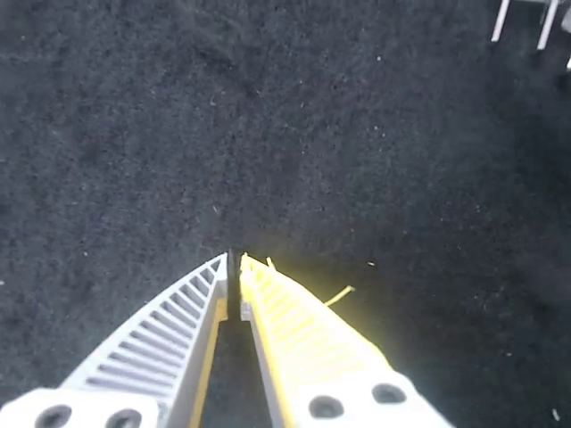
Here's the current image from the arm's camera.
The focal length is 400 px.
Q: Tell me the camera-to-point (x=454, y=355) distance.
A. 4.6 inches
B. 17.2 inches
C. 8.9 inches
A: A. 4.6 inches
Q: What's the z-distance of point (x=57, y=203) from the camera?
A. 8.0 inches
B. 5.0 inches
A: B. 5.0 inches
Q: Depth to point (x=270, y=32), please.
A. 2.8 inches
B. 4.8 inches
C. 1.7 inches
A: B. 4.8 inches
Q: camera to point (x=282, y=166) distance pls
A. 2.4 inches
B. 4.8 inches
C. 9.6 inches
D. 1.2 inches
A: B. 4.8 inches
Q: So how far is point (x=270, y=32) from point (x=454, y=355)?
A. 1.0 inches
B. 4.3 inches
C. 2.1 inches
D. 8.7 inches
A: B. 4.3 inches
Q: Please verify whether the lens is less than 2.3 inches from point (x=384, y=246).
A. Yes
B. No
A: B. No
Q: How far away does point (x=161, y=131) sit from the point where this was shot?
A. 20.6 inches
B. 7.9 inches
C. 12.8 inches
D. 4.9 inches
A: D. 4.9 inches
